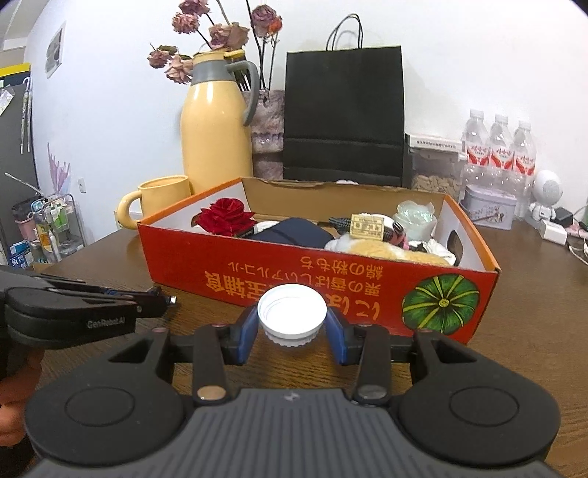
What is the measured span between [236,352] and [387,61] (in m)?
0.53

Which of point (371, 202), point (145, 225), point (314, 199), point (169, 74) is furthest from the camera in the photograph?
point (169, 74)

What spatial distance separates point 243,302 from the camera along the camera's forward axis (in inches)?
9.45

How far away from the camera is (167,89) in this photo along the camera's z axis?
0.76m

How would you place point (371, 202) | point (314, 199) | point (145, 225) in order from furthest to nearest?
point (314, 199) → point (371, 202) → point (145, 225)

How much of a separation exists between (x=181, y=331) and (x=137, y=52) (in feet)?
3.62

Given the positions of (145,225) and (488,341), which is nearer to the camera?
(488,341)

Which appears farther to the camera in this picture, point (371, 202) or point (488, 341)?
point (371, 202)

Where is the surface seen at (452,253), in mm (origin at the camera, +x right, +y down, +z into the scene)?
(175, 8, 267)

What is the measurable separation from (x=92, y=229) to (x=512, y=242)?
186.7cm

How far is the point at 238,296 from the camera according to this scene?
9.41 inches

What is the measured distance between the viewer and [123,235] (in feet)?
1.38

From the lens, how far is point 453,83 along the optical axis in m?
0.46

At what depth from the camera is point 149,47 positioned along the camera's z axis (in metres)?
0.71

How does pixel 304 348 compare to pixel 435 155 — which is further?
pixel 435 155

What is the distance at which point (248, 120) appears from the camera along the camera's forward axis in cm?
45.6

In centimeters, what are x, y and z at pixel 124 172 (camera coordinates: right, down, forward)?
(-73.6, -31.9, 100.3)

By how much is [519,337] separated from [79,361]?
0.39 metres

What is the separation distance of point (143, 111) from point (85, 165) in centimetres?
65.1

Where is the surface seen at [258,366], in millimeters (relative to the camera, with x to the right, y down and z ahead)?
(-25, 86, 183)

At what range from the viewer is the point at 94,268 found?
0.31 metres

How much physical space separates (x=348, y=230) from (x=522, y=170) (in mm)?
480

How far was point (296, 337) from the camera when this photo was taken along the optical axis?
5.18 inches
